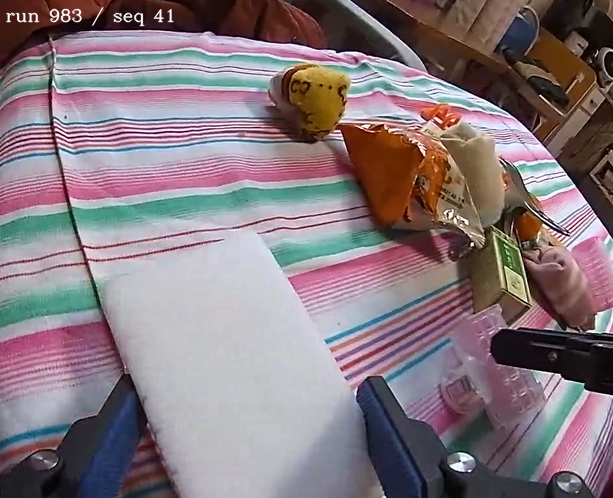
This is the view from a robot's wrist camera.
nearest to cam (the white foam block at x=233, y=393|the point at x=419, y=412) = The white foam block at x=233, y=393
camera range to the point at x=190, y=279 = 4 inches
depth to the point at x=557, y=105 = 60 inches
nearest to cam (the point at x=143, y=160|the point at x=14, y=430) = The point at x=14, y=430
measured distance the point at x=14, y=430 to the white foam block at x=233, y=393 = 3 inches
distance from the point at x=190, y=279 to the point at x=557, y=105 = 79 inches
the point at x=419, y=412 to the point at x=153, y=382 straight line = 6 inches
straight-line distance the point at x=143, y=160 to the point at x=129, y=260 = 3 inches
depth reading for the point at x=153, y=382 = 4 inches
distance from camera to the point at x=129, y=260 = 7 inches
